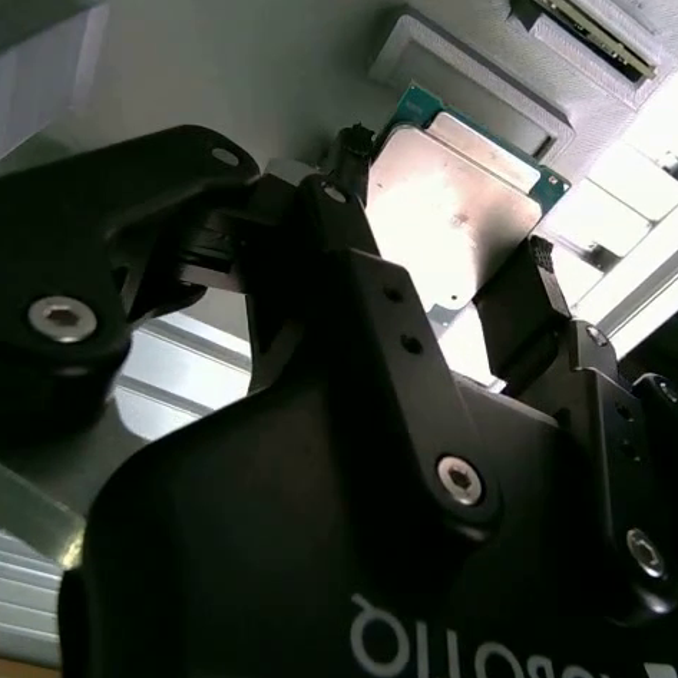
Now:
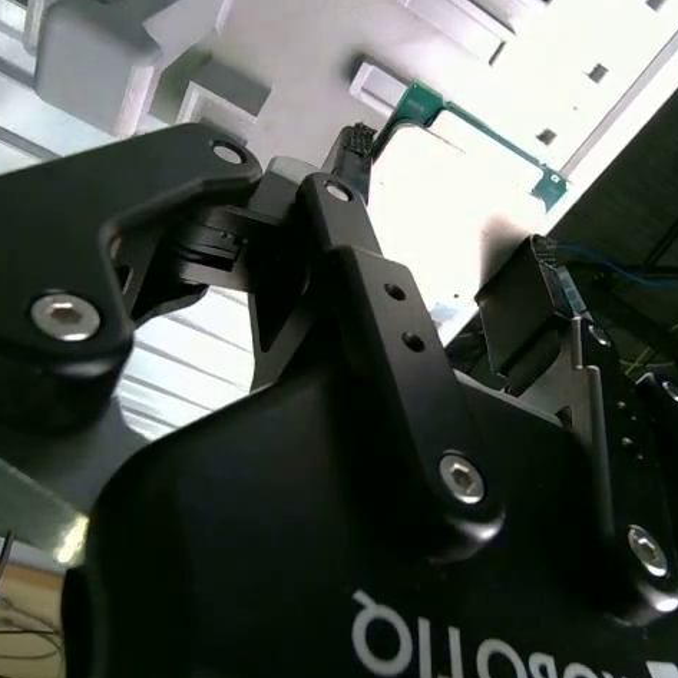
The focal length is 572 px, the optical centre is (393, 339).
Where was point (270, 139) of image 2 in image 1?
hidden
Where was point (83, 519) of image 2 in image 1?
on the gripper
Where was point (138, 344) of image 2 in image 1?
hidden
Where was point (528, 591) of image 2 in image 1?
on the gripper
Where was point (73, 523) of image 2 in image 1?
on the gripper
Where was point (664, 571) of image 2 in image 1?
on the gripper
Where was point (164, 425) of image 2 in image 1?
hidden
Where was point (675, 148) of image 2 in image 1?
out of view
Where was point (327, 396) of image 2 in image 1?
on the gripper
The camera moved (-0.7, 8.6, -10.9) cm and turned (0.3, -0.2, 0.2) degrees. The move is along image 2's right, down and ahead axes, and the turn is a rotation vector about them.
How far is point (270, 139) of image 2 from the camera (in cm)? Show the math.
Same point in image 1: hidden, so can't triangulate
Depth by eye ≈ 31.5 cm
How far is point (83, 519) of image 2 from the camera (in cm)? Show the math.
Same point in image 1: it moves with the camera, so can't triangulate
Depth by eye ≈ 6.0 cm
